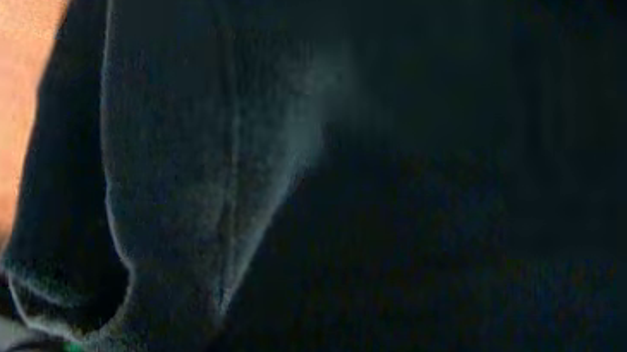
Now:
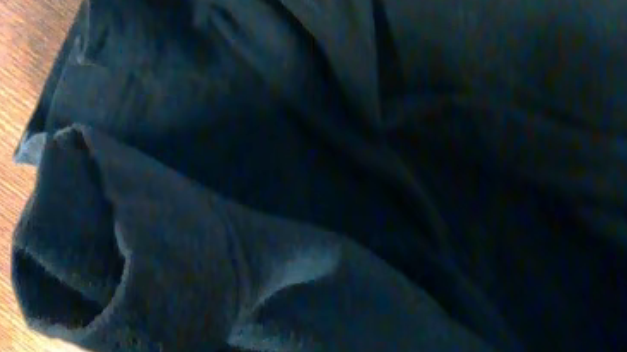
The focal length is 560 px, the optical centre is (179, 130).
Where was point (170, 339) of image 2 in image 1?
on the gripper
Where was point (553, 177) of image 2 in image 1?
out of view
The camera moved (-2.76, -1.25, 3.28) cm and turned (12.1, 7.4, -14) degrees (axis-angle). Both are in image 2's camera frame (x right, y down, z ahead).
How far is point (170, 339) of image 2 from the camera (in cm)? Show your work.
In image 1: it moves with the camera, so can't triangulate
Depth: about 8.0 cm
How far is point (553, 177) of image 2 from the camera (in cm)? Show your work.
In image 1: out of view, so can't triangulate
Depth: about 20.5 cm
